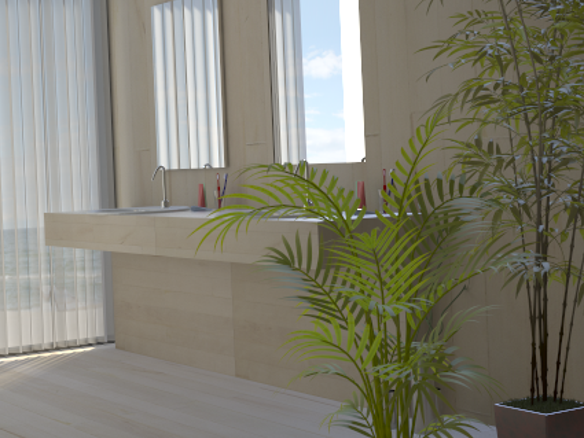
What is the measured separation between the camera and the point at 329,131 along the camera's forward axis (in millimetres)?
5257

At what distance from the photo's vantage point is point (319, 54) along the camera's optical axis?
17.3 ft

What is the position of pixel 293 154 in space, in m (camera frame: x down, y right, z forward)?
(-0.29, 0.00, 5.48)

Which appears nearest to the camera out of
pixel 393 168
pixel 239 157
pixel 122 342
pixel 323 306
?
pixel 323 306

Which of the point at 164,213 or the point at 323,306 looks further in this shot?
the point at 164,213

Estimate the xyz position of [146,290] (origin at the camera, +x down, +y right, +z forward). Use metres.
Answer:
(0.38, -0.77, 6.37)

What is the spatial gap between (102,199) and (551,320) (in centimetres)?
315

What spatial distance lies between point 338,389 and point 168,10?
2.27 m

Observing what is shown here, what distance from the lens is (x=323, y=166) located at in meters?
5.30

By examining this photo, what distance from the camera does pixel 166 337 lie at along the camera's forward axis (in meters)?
6.22

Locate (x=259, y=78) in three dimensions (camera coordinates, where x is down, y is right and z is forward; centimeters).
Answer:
(-65, -15, 565)

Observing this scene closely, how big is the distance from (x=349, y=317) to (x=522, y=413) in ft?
2.69

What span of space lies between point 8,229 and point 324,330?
3.74m

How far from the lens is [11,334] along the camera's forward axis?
6.44m

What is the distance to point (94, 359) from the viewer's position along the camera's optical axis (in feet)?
20.9

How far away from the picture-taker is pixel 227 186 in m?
5.93

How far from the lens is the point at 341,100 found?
17.0ft

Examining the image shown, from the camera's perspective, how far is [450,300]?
4.72m

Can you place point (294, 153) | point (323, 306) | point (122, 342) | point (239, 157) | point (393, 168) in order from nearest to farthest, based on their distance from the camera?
point (323, 306) → point (393, 168) → point (294, 153) → point (239, 157) → point (122, 342)

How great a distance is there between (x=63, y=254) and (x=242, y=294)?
4.69 ft

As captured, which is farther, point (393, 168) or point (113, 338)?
point (113, 338)

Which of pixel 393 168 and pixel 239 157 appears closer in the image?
pixel 393 168

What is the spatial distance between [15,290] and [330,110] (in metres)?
2.18
